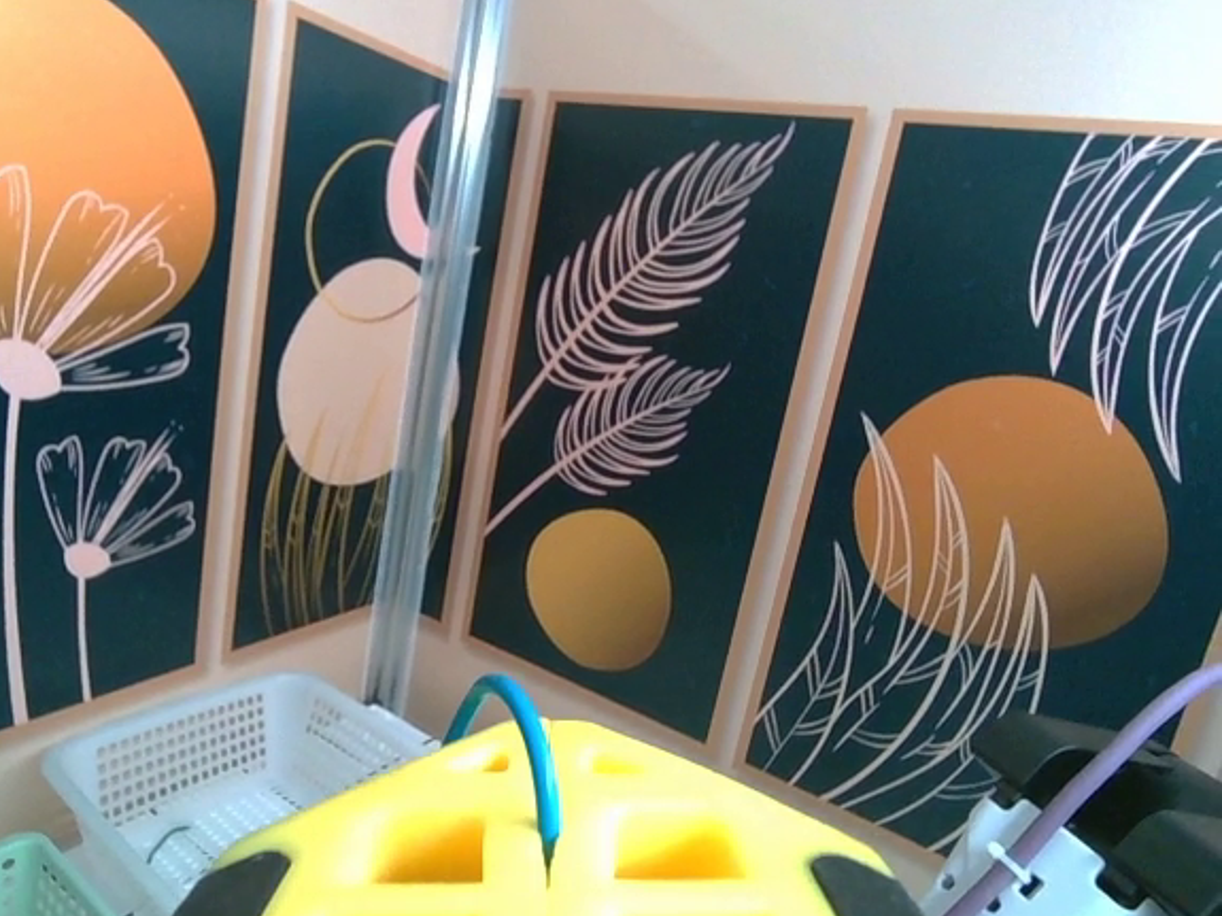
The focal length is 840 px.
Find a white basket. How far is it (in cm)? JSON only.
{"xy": [166, 785], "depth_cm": 75.9}
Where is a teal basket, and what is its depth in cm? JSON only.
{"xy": [11, 902], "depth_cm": 60.6}
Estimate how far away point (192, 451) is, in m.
0.76
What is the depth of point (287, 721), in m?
0.84
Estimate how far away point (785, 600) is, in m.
0.80
